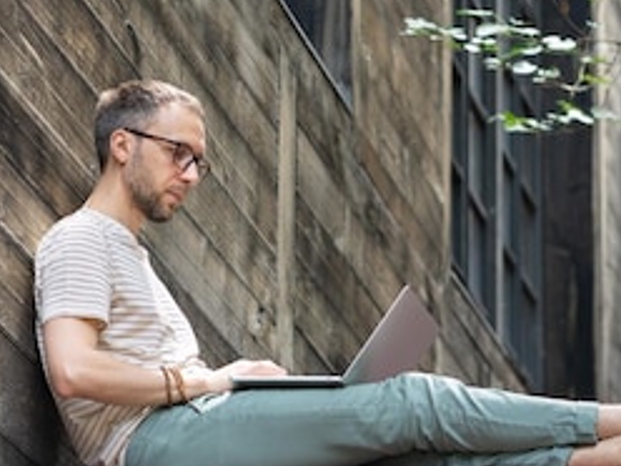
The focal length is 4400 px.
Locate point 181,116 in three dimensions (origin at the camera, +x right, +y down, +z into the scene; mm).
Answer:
(-300, -271, 10230)

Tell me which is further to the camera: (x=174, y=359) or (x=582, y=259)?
(x=582, y=259)

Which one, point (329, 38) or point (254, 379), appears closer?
point (254, 379)

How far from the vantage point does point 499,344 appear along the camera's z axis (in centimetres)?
1981

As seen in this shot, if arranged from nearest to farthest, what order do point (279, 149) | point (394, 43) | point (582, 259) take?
point (279, 149), point (394, 43), point (582, 259)

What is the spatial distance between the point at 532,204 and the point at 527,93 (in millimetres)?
893

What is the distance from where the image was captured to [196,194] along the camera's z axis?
12165 mm

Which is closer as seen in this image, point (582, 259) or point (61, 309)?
point (61, 309)

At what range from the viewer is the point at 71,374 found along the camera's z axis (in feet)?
31.3

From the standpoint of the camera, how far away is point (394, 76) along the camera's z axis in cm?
1635

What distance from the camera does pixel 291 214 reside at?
13732 millimetres

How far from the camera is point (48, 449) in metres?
10.2

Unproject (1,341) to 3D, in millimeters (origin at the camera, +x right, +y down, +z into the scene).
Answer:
(-690, 243, 9802)

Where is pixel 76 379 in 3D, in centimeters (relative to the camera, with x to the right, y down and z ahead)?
(-51, 32, 954)

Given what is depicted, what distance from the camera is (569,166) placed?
75.5 ft

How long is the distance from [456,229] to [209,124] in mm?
6768

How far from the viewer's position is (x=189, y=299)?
38.8 ft

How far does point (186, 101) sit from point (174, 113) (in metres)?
0.08

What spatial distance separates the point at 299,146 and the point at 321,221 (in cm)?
42

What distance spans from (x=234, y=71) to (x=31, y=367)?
3063 mm

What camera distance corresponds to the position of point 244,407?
382 inches

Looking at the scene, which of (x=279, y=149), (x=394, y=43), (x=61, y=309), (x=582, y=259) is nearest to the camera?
(x=61, y=309)

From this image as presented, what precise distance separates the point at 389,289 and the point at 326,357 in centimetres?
165
